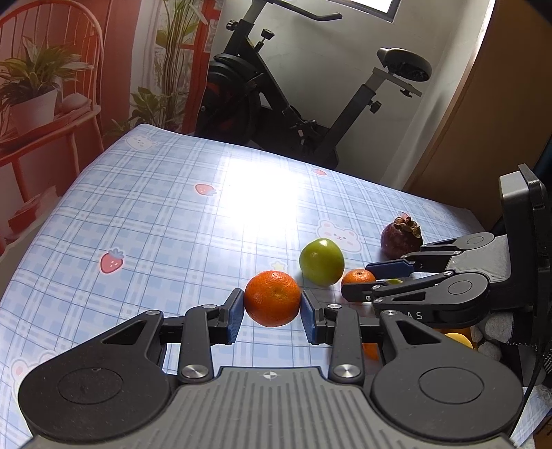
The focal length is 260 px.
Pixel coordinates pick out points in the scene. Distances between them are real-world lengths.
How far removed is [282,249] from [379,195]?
0.274m

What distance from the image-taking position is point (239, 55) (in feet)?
3.020

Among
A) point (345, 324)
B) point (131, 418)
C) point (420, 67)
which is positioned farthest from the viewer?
point (420, 67)

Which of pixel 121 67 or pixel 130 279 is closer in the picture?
pixel 130 279

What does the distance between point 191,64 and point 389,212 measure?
88.5cm

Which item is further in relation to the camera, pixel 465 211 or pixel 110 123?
pixel 110 123

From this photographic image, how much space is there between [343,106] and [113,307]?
1310mm

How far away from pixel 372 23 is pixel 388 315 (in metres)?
1.336

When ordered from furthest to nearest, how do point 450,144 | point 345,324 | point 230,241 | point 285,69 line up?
1. point 285,69
2. point 450,144
3. point 230,241
4. point 345,324

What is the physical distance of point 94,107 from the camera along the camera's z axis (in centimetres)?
54.8

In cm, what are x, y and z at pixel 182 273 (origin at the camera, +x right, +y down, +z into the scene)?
(-8.7, 3.9, 23.4)

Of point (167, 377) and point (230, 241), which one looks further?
point (230, 241)

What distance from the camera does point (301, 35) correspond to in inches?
39.59

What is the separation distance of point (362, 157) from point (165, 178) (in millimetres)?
1165

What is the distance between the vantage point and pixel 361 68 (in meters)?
1.013

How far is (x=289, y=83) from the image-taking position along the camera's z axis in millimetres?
1180

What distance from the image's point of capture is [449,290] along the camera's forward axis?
0.458 ft

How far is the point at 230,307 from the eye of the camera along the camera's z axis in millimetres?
113

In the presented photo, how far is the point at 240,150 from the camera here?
17.37 inches

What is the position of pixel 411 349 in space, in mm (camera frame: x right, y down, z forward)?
(42, 36, 64)

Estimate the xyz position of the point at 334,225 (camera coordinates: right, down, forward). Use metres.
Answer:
(0.086, -0.010, 0.352)

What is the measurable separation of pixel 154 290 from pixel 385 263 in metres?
0.228

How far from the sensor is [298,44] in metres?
1.043
